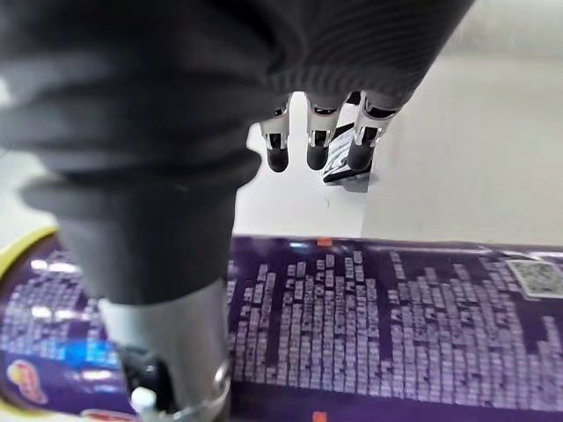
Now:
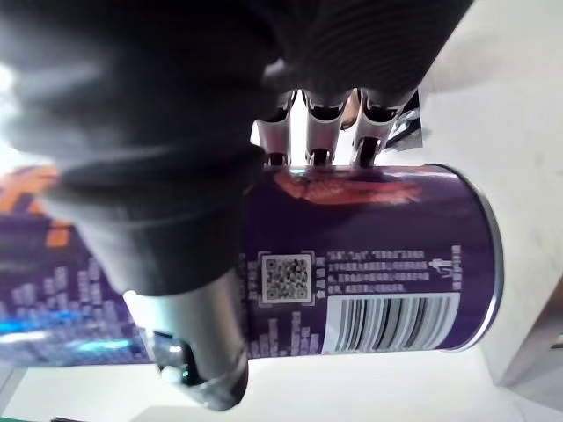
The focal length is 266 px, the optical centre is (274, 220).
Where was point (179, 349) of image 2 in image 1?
moved
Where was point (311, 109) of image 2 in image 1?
on the gripper
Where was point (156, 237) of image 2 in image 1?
on the gripper
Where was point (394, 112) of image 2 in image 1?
on the gripper
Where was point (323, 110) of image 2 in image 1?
on the gripper
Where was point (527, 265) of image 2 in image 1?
out of view
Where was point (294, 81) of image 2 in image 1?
on the gripper
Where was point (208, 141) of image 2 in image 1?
on the gripper
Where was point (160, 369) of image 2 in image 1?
on the gripper
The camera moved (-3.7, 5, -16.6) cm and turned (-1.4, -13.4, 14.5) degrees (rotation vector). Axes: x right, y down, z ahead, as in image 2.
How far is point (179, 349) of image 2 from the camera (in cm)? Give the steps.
Match in image 1: it moved, so can't triangulate
Depth ≈ 6.8 cm
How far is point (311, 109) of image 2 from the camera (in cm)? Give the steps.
Match in image 1: it moves with the camera, so can't triangulate
Depth ≈ 11.3 cm
